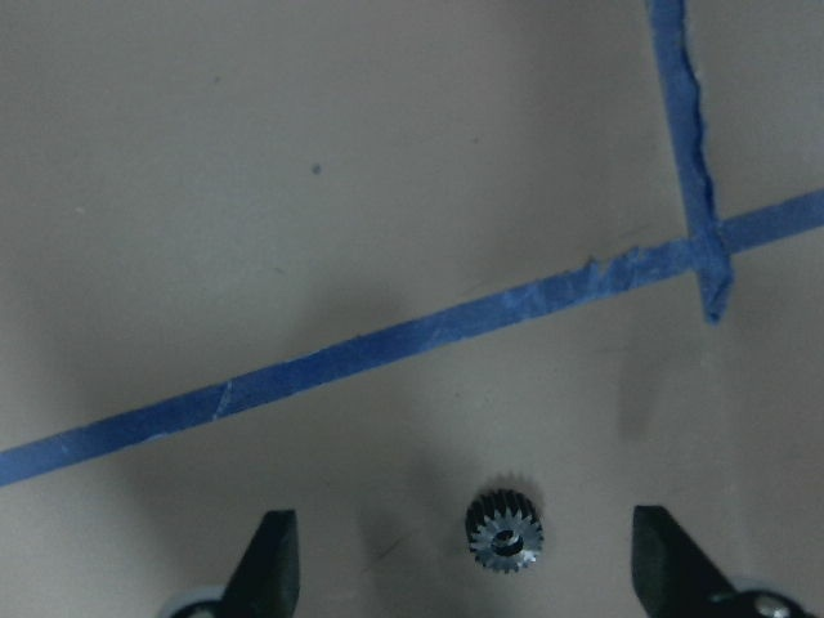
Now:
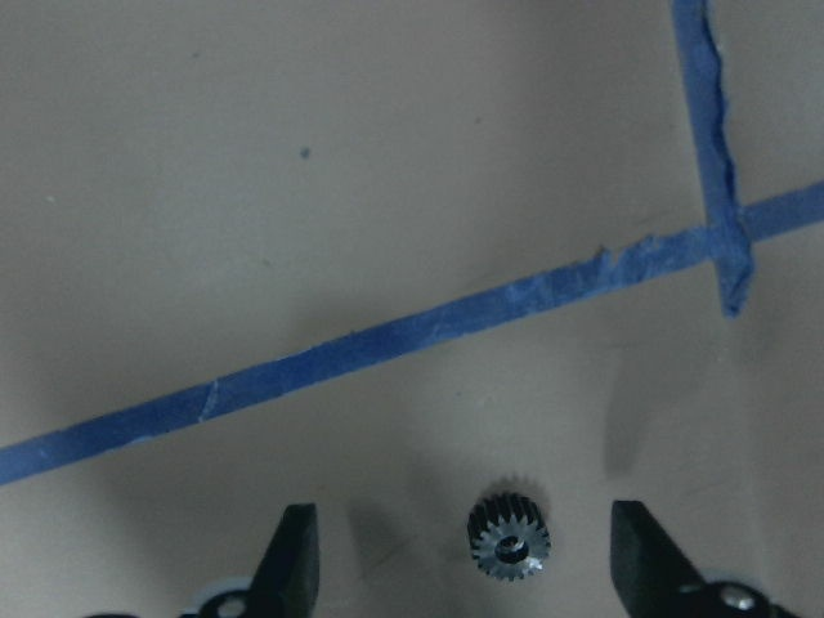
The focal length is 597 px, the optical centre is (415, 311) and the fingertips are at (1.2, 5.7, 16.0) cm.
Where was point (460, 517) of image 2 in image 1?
[459, 512]
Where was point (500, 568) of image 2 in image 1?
[496, 561]
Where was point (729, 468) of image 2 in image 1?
[713, 467]
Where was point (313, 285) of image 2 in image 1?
[322, 291]
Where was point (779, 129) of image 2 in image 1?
[754, 149]
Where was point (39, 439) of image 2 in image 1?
[61, 436]
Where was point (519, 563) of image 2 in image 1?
[514, 556]
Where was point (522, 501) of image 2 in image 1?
[517, 497]
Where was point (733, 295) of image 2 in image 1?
[714, 303]
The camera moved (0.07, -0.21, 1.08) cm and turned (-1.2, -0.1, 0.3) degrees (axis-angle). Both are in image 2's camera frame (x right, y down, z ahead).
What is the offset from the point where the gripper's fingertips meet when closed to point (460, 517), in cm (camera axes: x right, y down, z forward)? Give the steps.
Same point in image 1: (459, 512)
Lens distortion: small
With the camera's turn undone = (459, 512) rotated by (1.2, 0.1, -0.3) degrees = (461, 498)
Shift in y = 498 - 517 = -19 px
Pixels from centre = 498 - 311 = 187 px
Depth = (focal length * move down - pixels from centre * move ahead) / shift = (597 * (-0.21) - 187 * 1.08) / (-19) = (-125.37 - 201.96) / (-19) = -327.33 / (-19) = 17.2 cm
Right of the camera = (x - centre x) * depth / focal length = (460 - 415) * 17.2 / 597 = 1.3 cm
Down from the camera = (y - centre y) * depth / focal length = (517 - 311) * 17.2 / 597 = 5.9 cm
Offset = (right, down, depth) - fingertips = (1.3, 5.9, 17.2) - (1.2, 5.7, 16.0) = (0.1, 0.2, 1.2) cm
If I closed now, would that point be between the fingertips? maybe
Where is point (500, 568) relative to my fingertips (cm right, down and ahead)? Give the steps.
Same point in image 1: (496, 561)
Lens distortion: small
With the camera's turn undone = (496, 561) rotated by (1.2, 0.1, -0.3) degrees = (498, 546)
Shift in y = 546 - 568 = -22 px
Pixels from centre = 546 - 311 = 235 px
Depth = (focal length * move down - pixels from centre * move ahead) / shift = (597 * (-0.21) - 235 * 1.08) / (-22) = (-125.37 - 253.8) / (-22) = -379.17 / (-22) = 17.2 cm
Right of the camera = (x - centre x) * depth / focal length = (500 - 415) * 17.2 / 597 = 2.4 cm
Down from the camera = (y - centre y) * depth / focal length = (568 - 311) * 17.2 / 597 = 7.4 cm
Offset = (right, down, depth) - fingertips = (2.4, 7.4, 17.2) - (1.2, 5.7, 16.0) = (1.2, 1.7, 1.2) cm
If I closed now, would that point be between the fingertips? no
